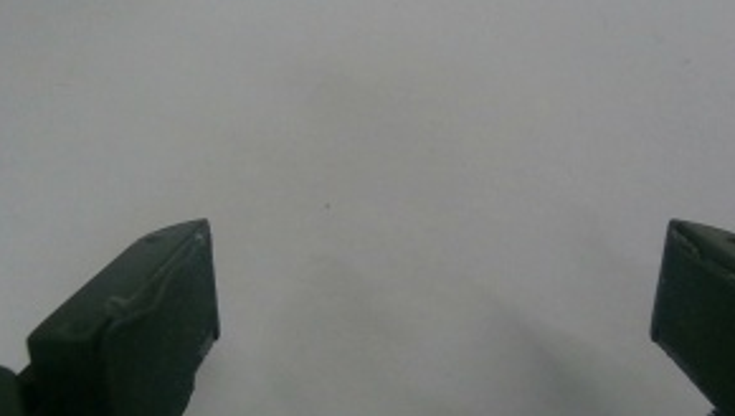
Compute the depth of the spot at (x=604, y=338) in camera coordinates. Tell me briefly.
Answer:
Roughly 5.0 inches from the viewpoint.
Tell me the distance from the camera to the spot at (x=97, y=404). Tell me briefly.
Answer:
The spot at (x=97, y=404) sits about 2.5 inches away.
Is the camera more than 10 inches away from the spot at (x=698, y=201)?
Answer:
Nope.
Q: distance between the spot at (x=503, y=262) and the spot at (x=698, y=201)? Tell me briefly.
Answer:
2.4 inches or so.
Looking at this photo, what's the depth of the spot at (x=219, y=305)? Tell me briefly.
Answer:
I'd estimate 4.9 inches.
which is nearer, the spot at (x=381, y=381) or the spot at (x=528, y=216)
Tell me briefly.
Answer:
The spot at (x=381, y=381), it seems.
